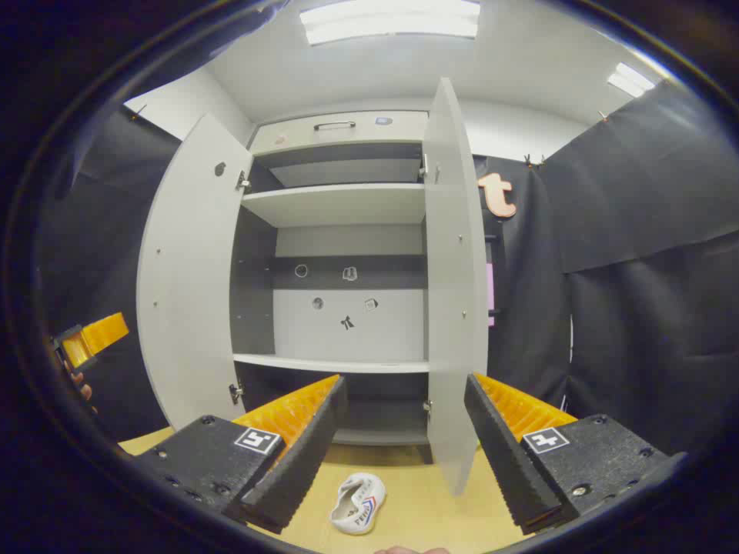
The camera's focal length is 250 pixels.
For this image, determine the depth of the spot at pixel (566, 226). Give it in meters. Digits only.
0.886

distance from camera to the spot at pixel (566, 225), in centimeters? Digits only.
89.1

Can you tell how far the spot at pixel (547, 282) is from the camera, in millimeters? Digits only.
927

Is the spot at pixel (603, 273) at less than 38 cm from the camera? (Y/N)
N

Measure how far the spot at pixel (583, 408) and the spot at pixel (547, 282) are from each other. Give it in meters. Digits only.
0.754

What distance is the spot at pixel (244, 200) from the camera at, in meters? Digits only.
0.576

